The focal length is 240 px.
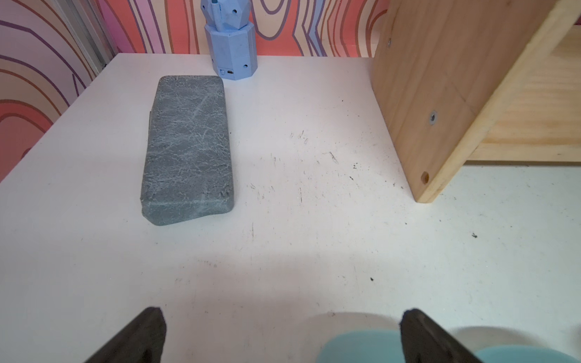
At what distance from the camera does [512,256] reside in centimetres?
18.1

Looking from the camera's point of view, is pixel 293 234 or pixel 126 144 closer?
pixel 293 234

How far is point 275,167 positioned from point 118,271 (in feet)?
0.475

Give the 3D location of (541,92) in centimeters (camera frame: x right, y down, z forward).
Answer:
(20.4, -6.8, 19.5)

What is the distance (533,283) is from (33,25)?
1.844 feet

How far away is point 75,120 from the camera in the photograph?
0.864 ft

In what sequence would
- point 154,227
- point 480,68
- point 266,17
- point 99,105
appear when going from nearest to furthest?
point 480,68
point 154,227
point 99,105
point 266,17

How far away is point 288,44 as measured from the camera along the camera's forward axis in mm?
393

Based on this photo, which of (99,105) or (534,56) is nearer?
(534,56)

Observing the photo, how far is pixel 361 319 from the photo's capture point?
15.1cm

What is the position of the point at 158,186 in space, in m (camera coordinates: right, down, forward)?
(-0.096, 0.004, 0.171)

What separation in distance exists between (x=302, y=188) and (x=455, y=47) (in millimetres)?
143

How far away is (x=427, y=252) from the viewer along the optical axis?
18.1 centimetres

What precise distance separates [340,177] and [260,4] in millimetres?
289

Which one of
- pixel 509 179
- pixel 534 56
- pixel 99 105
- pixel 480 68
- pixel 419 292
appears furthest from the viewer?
pixel 99 105

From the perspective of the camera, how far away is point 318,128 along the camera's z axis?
266 mm

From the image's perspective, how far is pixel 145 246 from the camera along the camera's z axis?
0.579 ft

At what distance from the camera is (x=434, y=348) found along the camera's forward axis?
75 mm

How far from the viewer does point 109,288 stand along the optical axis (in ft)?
0.516

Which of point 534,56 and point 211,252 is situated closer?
point 534,56

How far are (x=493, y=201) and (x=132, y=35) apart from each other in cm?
51.9

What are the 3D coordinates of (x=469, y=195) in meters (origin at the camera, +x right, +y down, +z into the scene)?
(0.162, 0.012, 0.215)

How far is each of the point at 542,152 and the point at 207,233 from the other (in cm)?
24.4
